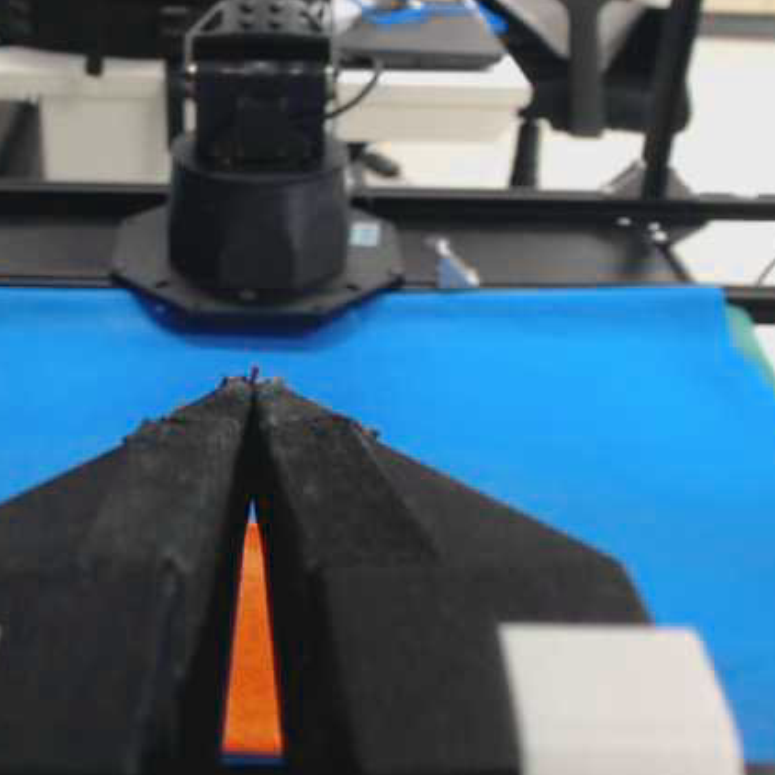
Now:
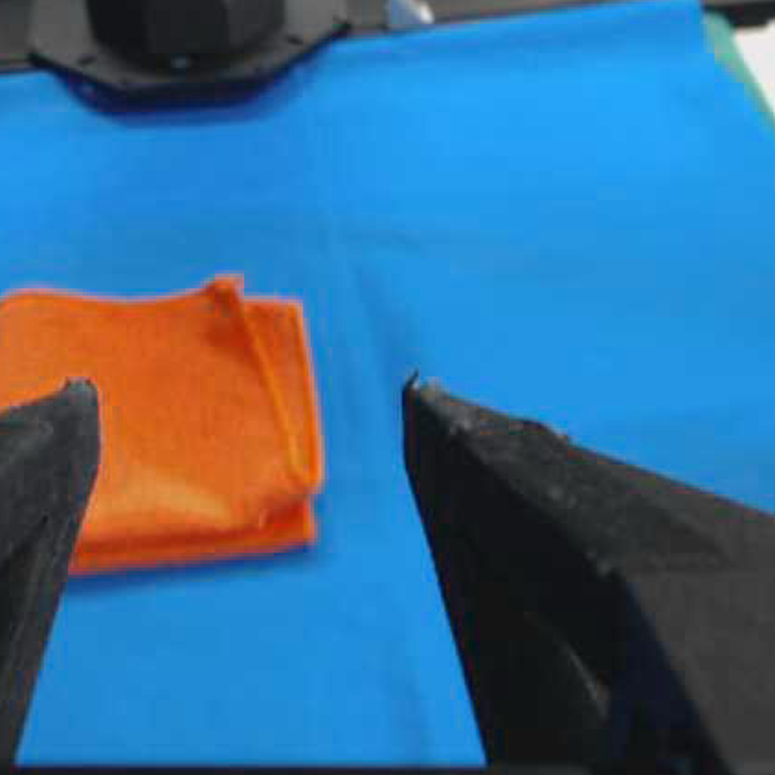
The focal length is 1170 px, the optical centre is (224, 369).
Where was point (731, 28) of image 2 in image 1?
[752, 321]
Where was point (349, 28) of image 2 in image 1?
[402, 282]
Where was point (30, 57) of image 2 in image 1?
[110, 277]
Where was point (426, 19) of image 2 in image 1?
[473, 282]
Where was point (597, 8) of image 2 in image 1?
[628, 289]
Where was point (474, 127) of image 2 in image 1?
[511, 379]
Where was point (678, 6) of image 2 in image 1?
[703, 296]
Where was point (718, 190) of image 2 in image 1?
[736, 457]
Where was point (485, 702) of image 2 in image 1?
on the gripper
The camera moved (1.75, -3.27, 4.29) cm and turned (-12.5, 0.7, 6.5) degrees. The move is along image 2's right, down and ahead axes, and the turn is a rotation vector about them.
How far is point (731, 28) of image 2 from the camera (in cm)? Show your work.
Same point in image 1: (752, 321)
Lens distortion: small
Without the rotation = (752, 321) rotated by (12.5, -0.7, -6.5) degrees = (731, -2)
Parallax in y = -2 - 28 = -30 px
Pixels from centre = -2 - 369 = -371 px
Depth = (focal length * move down - pixels from centre * move ahead) / parallax = (1170 * (-3.27) - (-371) * 4.29) / (-30) = (-3825.9 - (-1591.59)) / (-30) = -2234.31 / (-30) = 74.5 cm
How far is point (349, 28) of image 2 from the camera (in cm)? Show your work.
Same point in image 1: (402, 282)
Lens distortion: small
Without the rotation = (402, 282) rotated by (12.5, -0.7, -6.5) degrees = (368, -2)
Parallax in y = -2 - 28 = -30 px
Pixels from centre = -2 - 369 = -371 px
Depth = (focal length * move down - pixels from centre * move ahead) / parallax = (1170 * (-3.27) - (-371) * 4.29) / (-30) = (-3825.9 - (-1591.59)) / (-30) = -2234.31 / (-30) = 74.5 cm
